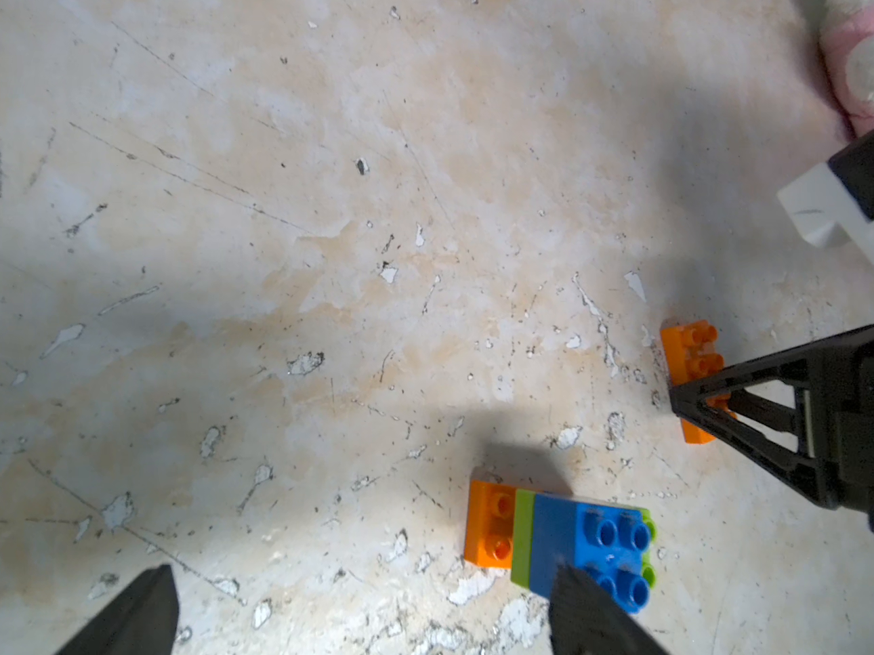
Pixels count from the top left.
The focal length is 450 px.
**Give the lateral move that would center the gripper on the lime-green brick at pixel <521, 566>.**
For the lime-green brick at pixel <521, 566>: 5.6 cm to the right.

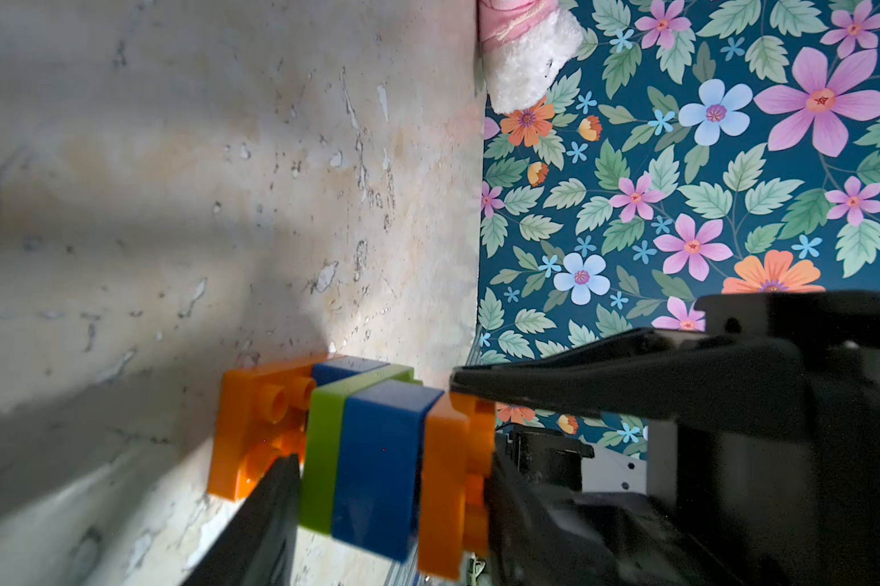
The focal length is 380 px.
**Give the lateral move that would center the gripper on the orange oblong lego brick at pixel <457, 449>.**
For the orange oblong lego brick at pixel <457, 449>: 1.4 cm to the right.

